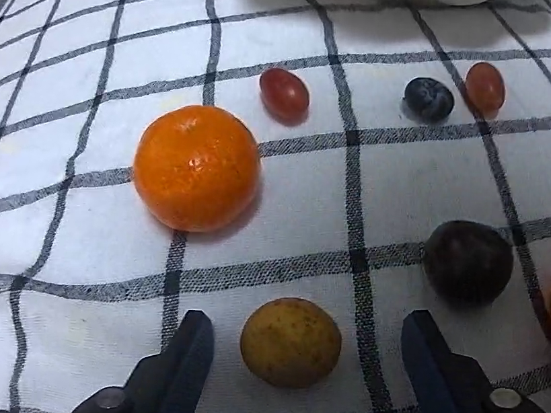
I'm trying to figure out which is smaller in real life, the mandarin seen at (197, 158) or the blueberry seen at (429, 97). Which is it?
blueberry

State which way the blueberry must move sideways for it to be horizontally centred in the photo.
left

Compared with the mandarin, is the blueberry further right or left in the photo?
right

